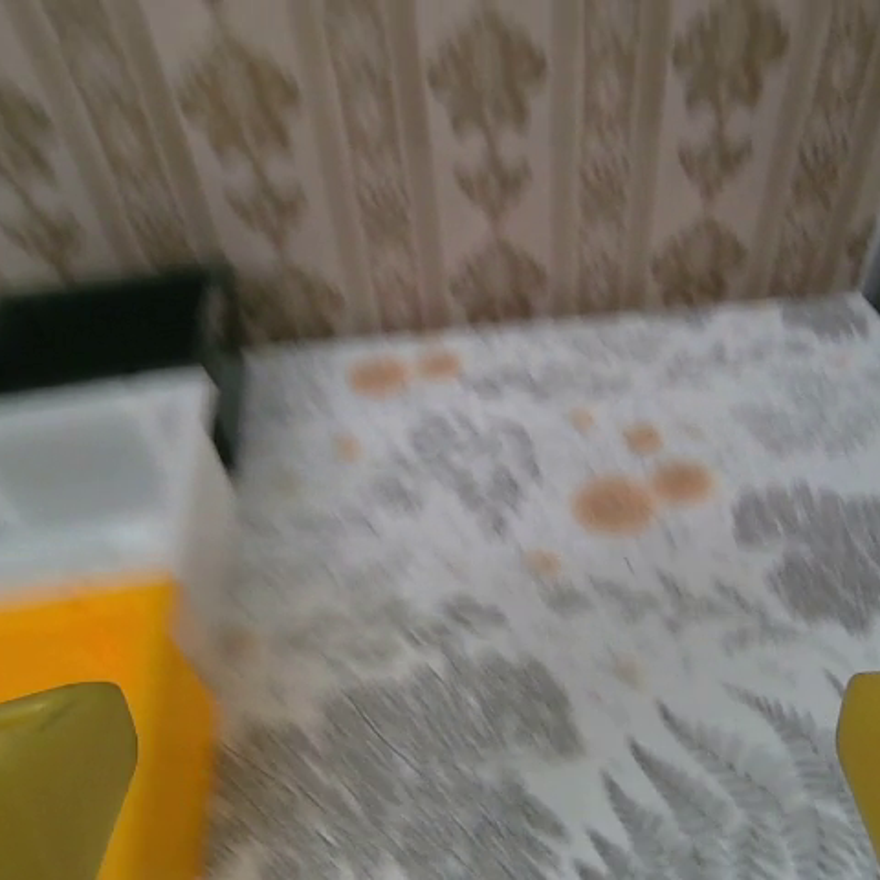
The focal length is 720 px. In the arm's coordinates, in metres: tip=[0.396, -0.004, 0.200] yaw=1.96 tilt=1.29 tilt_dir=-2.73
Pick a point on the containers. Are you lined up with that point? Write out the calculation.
Containers: at (54, 468)
Spot straight below the gripper: below the picture
Error right in the picture ≈ -0.227 m
Error up in the picture ≈ 0.218 m
Picture right, in the arm's axes = (cos(yaw), sin(yaw)) = (cos(1.96), sin(1.96)) = (-0.379, 0.925)
Picture up, in the arm's axes = (-sin(yaw), cos(yaw)) = (-0.925, -0.379)
Move = error right · picture right + error up · picture up = -0.227 · (-0.379, 0.925) + 0.218 · (-0.925, -0.379) = (-0.116, -0.293) m
Goal = tip + move = (0.396, -0.004) + (-0.116, -0.293) = (0.280, -0.297) m
Distance to move = √((-0.116)² + (-0.293)²) = 0.315 m
Lined up (within 0.02 m)? 0.315 ≥ 0.02, so no
